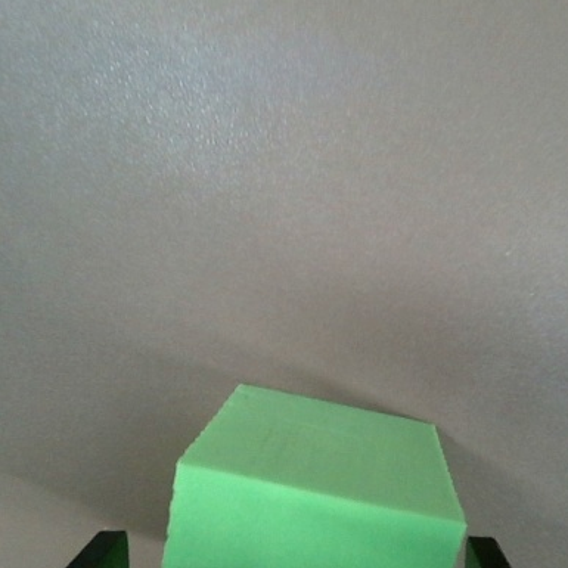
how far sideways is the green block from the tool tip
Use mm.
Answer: 7 millimetres right
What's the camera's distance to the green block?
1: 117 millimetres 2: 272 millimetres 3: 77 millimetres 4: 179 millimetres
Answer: 1: 117 millimetres
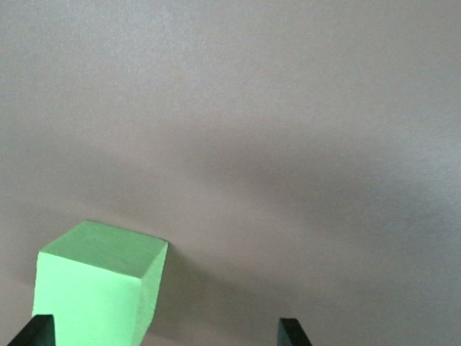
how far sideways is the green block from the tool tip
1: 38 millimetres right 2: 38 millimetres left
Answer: 2: 38 millimetres left
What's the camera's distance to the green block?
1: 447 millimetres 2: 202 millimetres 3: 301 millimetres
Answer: 2: 202 millimetres
